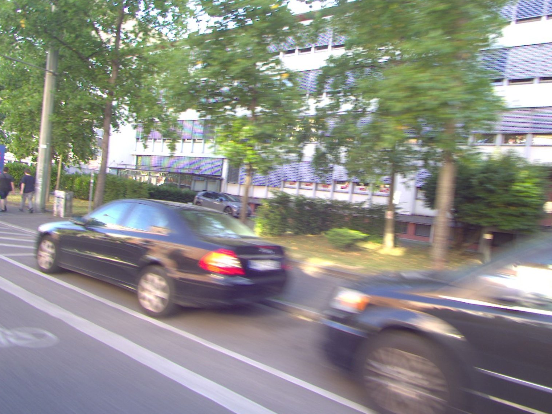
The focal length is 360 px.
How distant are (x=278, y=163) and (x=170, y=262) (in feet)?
20.2

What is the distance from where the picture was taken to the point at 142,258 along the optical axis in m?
4.78

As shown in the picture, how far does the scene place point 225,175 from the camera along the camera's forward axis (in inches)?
1232

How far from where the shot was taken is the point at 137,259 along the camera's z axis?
4824mm

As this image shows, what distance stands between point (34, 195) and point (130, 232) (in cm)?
1318

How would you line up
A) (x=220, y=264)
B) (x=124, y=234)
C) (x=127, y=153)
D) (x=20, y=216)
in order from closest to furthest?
(x=220, y=264), (x=124, y=234), (x=20, y=216), (x=127, y=153)

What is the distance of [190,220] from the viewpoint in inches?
200

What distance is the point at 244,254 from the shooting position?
178 inches

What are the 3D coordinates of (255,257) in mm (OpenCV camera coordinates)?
(-256, 622, 4620)

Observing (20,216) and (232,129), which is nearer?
(232,129)

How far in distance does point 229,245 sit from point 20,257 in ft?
18.0

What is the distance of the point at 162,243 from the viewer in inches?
189

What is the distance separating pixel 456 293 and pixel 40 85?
63.1ft

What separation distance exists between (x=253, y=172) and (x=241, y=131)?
1.78 meters

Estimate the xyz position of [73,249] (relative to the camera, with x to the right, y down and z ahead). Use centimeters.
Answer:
(-313, 64, 581)

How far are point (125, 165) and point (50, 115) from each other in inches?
779

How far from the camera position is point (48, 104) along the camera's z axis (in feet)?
52.4

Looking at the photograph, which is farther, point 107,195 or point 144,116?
point 107,195

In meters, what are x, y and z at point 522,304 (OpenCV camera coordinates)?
(1.59, 0.60, 2.17)

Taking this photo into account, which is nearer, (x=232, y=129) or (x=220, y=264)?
(x=220, y=264)

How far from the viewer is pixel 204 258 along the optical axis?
4.28 m

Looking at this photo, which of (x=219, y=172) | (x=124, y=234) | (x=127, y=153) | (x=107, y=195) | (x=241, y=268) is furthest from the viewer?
(x=127, y=153)

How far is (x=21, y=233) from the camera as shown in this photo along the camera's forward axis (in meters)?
11.1
